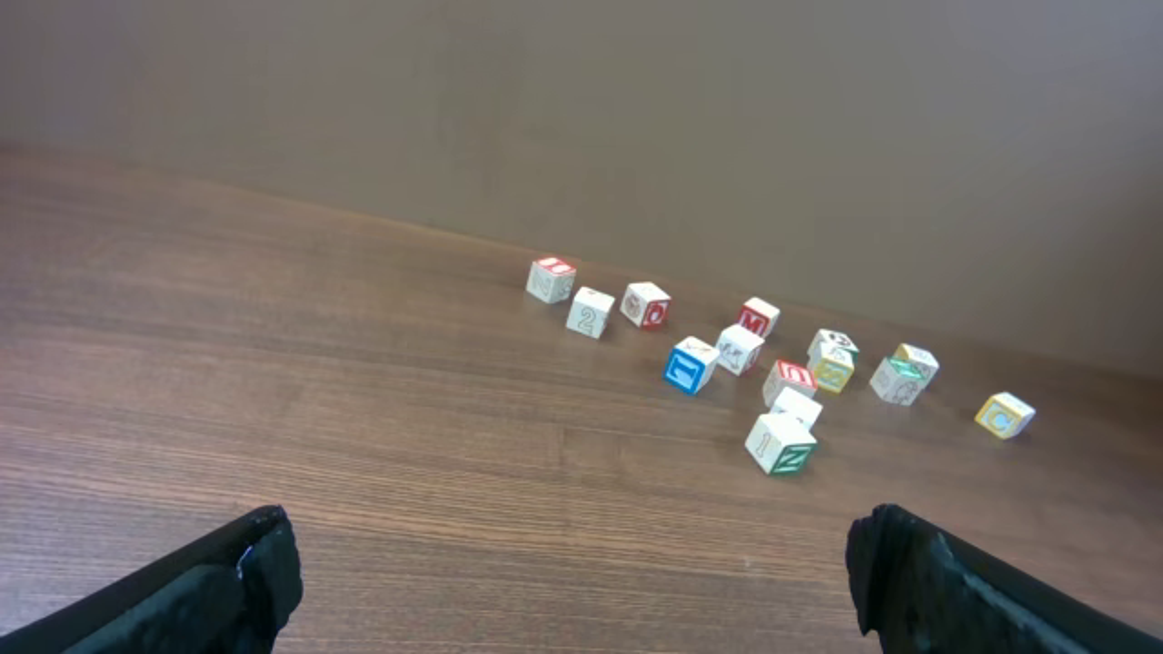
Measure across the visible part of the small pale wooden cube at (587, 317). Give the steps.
Real size ≈ 3.9 cm
Endpoints: (582, 334), (597, 290)
Size in pixels = sqrt((597 - 582)^2 + (334 - 290)^2) = 46 px
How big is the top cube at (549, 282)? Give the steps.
Real size ≈ 4.1 cm
Endpoints: (545, 302), (556, 258)
Size in pixels = sqrt((556 - 545)^2 + (302 - 258)^2) = 45 px
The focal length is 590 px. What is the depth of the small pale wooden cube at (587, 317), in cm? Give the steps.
Depth = focal length * real size / size in pixels = 590 * 3.9 / 46 = 50.0 cm
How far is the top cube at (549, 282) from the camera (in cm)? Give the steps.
Depth = focal length * real size / size in pixels = 590 * 4.1 / 45 = 53.8 cm
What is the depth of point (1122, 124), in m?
0.61
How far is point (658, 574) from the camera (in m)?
0.31
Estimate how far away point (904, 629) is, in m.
0.08
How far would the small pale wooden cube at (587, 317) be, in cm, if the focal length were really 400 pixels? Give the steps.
Depth = focal length * real size / size in pixels = 400 * 3.9 / 46 = 33.9 cm
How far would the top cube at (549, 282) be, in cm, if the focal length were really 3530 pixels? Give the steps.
Depth = focal length * real size / size in pixels = 3530 * 4.1 / 45 = 321.6 cm
